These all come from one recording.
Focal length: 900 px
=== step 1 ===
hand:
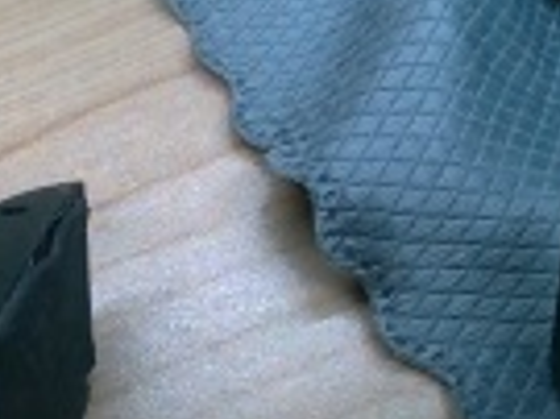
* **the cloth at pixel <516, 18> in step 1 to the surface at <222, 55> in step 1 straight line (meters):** 0.041
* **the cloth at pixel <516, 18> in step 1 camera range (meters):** 0.125
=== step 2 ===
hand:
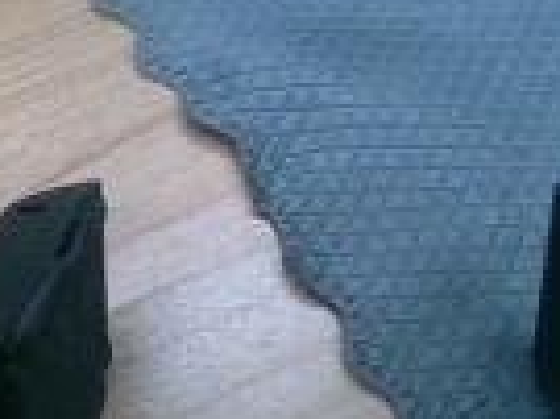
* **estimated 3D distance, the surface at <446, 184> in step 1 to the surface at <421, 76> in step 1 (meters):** 0.016
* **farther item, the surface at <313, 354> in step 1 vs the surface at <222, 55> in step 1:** surface at <222, 55> in step 1
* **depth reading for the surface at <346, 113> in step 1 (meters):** 0.114
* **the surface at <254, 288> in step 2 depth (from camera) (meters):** 0.112
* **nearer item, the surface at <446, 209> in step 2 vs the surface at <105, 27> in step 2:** surface at <446, 209> in step 2
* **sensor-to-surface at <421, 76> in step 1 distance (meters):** 0.112
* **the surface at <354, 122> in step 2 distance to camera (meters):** 0.125
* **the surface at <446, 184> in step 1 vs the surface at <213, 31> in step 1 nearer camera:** surface at <446, 184> in step 1
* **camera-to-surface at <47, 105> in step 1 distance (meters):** 0.124
